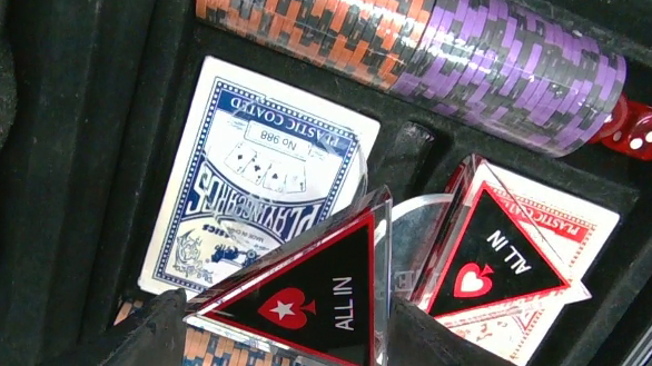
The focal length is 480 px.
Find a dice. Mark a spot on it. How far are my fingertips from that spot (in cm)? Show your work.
Where the fingertips would meet: at (285, 303), depth ≈ 14.9 cm
Dice: at (640, 138), depth ≈ 17.6 cm
Forward = object depth - fingertip depth = 17.6 - 14.9 = 2.7 cm
Right of the fingertips ≈ 13.1 cm
Down from the fingertips ≈ -5.8 cm
Distance = sqrt(forward^2 + right^2 + down^2) = sqrt(2.7^2 + 13.1^2 + (-5.8)^2) = 14.6 cm
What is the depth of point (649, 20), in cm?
17.5
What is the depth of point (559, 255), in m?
0.173
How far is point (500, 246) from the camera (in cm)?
16.9
